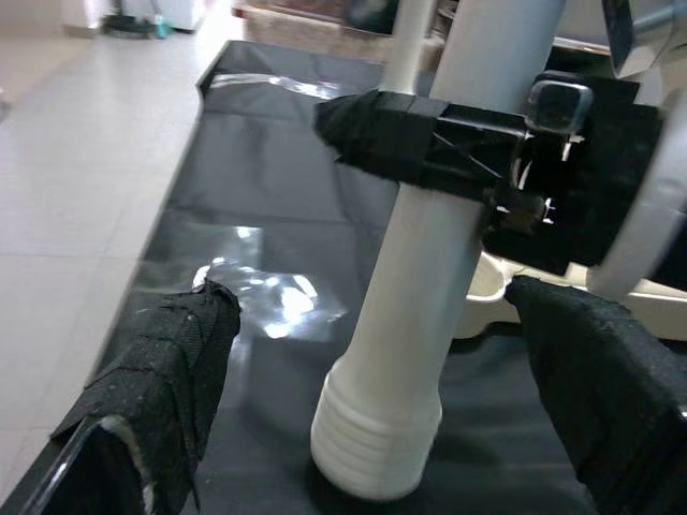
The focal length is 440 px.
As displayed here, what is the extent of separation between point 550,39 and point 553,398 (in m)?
0.108

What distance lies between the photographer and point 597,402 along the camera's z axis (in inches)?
2.82

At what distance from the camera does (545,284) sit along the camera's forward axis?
9.5 cm

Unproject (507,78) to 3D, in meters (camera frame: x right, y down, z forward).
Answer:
(0.051, -0.054, 0.131)

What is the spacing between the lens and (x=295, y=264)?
0.295m

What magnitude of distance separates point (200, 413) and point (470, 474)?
0.165m

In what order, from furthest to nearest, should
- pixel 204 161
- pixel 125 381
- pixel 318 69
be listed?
pixel 318 69, pixel 204 161, pixel 125 381

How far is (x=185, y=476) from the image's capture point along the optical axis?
0.072 meters

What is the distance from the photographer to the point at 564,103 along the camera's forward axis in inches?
4.08

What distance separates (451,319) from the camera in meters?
0.165

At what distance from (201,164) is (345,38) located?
83.1cm

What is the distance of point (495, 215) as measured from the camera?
0.133 meters

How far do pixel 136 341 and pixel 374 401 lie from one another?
121 mm

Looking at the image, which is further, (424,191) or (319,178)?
(319,178)

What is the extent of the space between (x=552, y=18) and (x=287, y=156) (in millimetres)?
315

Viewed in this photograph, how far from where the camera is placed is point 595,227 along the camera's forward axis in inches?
4.58

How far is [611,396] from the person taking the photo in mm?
69

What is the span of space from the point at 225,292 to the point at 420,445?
12.3cm

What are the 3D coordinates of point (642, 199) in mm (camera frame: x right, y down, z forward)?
(75, -14, 106)

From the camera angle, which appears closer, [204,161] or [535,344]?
[535,344]

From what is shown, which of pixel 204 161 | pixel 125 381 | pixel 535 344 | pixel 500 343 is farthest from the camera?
pixel 204 161

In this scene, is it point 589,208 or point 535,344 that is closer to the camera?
point 535,344

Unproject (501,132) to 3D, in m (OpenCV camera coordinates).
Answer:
(0.045, -0.034, 0.120)
